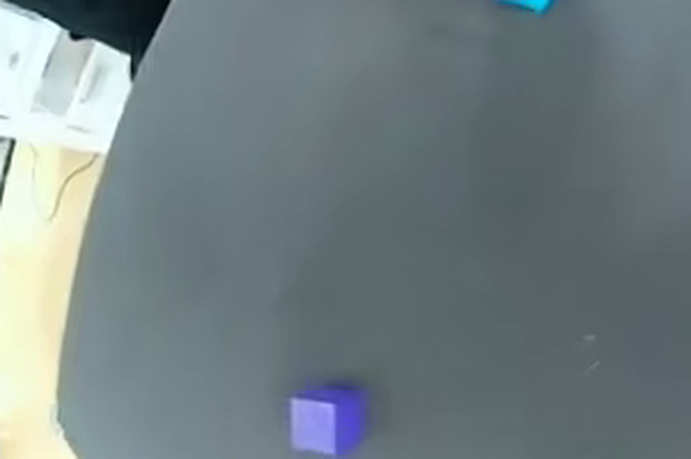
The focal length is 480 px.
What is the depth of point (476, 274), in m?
0.239
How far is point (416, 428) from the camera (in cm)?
25.5
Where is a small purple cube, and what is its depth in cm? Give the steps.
Position in the image: (329, 409)
Opposite edges: (292, 421), (361, 421)
Span in pixels = 361 - 292 = 69 px
True span ≈ 3.7 cm
Distance = focal length × true span / span in pixels = 480 × 3.7 / 69 = 25.7 cm
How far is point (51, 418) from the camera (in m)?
1.977
